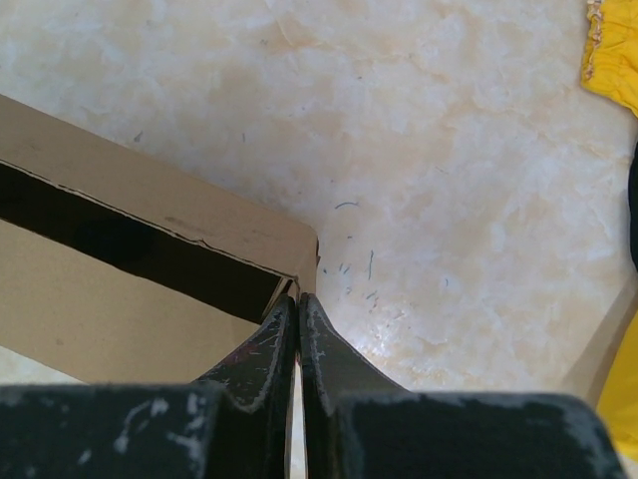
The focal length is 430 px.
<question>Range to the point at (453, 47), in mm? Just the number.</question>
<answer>366</answer>
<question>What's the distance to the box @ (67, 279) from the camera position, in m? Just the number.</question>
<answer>0.175</answer>
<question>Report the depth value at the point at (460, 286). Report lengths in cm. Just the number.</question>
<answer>36.8</answer>
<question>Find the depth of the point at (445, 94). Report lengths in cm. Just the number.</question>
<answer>36.7</answer>
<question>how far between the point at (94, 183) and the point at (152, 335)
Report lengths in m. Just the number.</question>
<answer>0.066</answer>
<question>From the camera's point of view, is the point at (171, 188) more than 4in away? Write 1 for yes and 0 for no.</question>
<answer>1</answer>
